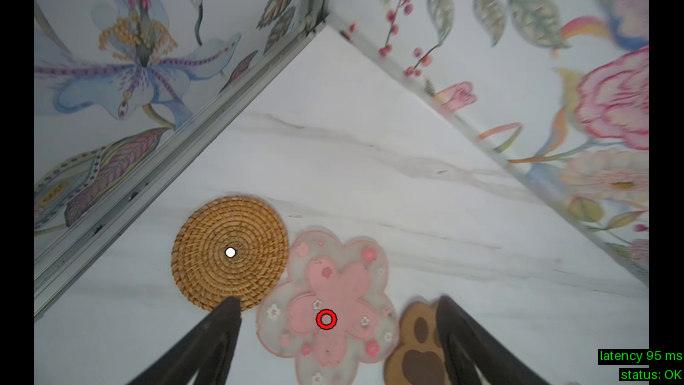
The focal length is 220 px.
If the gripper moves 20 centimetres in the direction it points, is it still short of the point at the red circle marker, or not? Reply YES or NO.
NO.
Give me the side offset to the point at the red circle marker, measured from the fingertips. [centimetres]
left by 1.1
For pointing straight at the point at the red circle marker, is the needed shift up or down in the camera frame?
down
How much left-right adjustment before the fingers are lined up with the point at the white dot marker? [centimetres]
left by 10.8
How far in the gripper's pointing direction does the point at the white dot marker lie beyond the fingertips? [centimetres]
10.9
